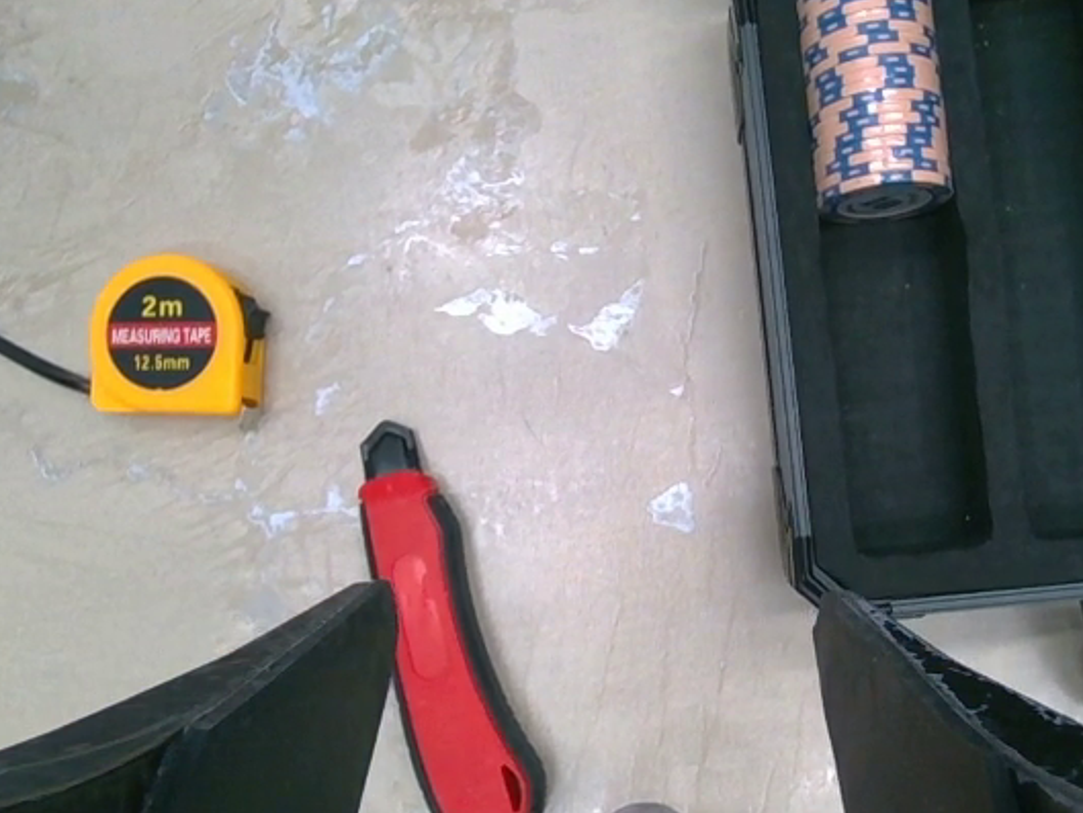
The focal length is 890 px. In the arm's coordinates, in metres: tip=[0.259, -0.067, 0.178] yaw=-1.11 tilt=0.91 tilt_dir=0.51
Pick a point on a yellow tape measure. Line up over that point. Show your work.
Yellow tape measure: pixel (175, 328)
Spot straight below the gripper: (654, 557)
Offset right in the picture ≈ -0.166 m
Offset up in the picture ≈ 0.079 m
Picture right, in the arm's axes = (cos(yaw), sin(yaw)) = (cos(-1.11), sin(-1.11)) = (0.445, -0.896)
Picture up, in the arm's axes = (-sin(yaw), cos(yaw)) = (0.896, 0.445)
Move = offset right × picture right + offset up × picture up = -0.166 × (0.445, -0.896) + 0.079 × (0.896, 0.445) = (-0.003, 0.184) m
New position = tip + move = (0.259, -0.067) + (-0.003, 0.184) = (0.256, 0.117) m
Length of the move = √((-0.003)² + 0.184²) = 0.184 m
Lined up before the move (within 0.02 m)? 0.184 ≥ 0.02, so no
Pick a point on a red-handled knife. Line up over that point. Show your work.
Red-handled knife: pixel (475, 764)
Spot straight below the gripper: (654, 557)
Offset right in the picture ≈ -0.059 m
Offset up in the picture ≈ -0.069 m
Picture right, in the arm's axes = (cos(yaw), sin(yaw)) = (cos(-1.11), sin(-1.11)) = (0.445, -0.896)
Picture up, in the arm's axes = (-sin(yaw), cos(yaw)) = (0.896, 0.445)
Move = offset right × picture right + offset up × picture up = -0.059 × (0.445, -0.896) + (-0.069) × (0.896, 0.445) = (-0.088, 0.022) m
New position = tip + move = (0.259, -0.067) + (-0.088, 0.022) = (0.171, -0.045) m
Length of the move = √((-0.088)² + 0.022²) = 0.091 m
Lined up before the move (within 0.02 m)? 0.091 ≥ 0.02, so no
